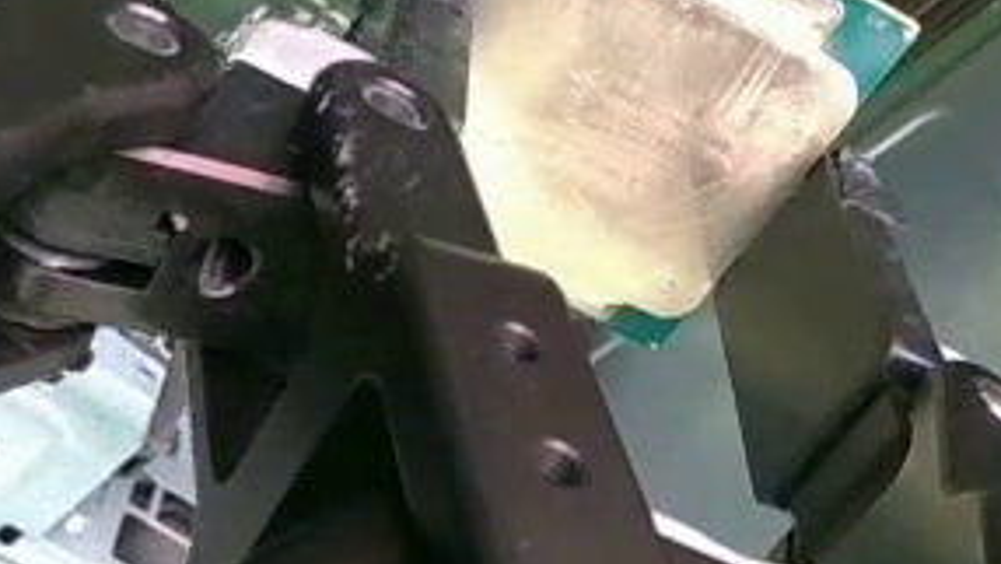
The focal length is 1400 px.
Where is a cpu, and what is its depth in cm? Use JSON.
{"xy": [645, 127], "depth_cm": 14.7}
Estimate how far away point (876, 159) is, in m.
0.331
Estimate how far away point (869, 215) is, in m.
0.145
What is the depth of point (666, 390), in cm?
34.0
